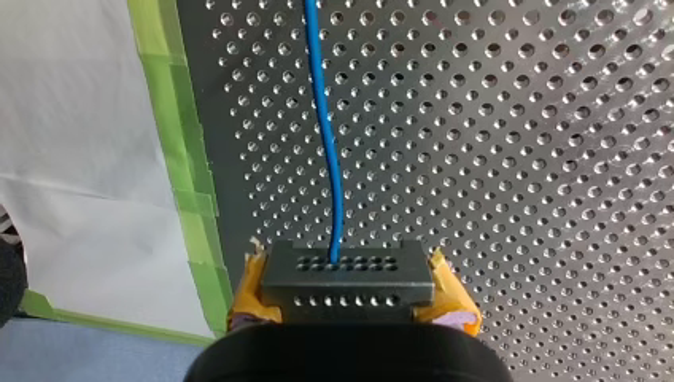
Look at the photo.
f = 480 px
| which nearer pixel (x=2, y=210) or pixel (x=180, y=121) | Pixel (x=180, y=121) |
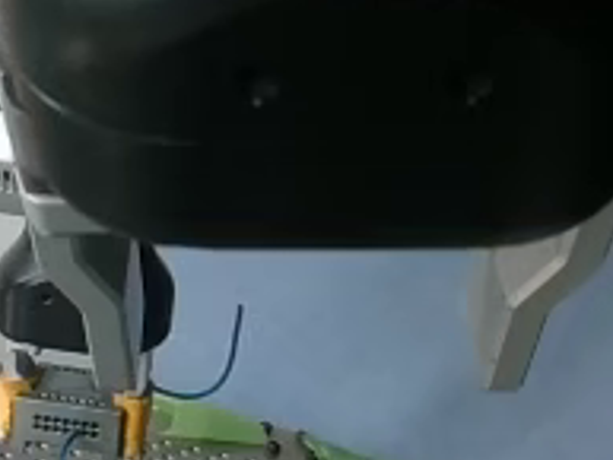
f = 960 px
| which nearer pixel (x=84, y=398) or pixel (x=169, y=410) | Pixel (x=84, y=398) |
